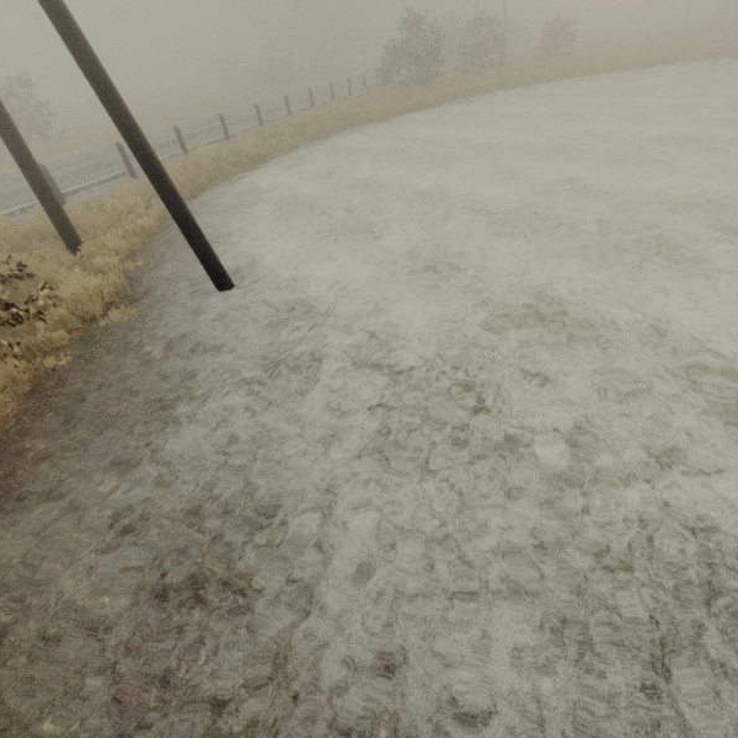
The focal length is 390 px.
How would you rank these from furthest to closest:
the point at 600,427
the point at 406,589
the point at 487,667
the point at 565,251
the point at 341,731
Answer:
the point at 565,251 > the point at 600,427 > the point at 406,589 > the point at 487,667 > the point at 341,731

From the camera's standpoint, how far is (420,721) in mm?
2248

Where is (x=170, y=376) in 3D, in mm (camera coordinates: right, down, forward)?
(-2445, 92, 4907)

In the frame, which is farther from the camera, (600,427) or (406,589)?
(600,427)

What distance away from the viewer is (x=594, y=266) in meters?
6.01

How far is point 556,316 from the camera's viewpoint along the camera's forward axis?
5.10 metres

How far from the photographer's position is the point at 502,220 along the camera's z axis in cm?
775

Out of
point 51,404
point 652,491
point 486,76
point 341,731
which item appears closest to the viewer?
point 341,731

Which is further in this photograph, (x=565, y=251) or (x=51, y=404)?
(x=565, y=251)

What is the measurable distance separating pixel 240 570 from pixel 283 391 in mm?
1953

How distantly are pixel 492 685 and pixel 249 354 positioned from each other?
13.5ft

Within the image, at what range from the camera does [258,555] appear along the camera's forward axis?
3.08m

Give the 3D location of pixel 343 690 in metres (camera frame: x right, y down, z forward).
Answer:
(-0.15, 1.92, 2.39)

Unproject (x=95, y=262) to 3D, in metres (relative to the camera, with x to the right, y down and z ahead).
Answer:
(-4.81, -1.88, 6.99)

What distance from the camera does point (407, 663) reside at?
246 centimetres

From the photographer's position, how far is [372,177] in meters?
11.0

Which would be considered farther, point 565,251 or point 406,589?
point 565,251

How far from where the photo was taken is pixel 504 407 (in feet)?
13.1

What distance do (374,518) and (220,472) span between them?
1531 mm

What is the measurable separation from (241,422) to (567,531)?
125 inches

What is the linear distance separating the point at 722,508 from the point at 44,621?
5.05 m
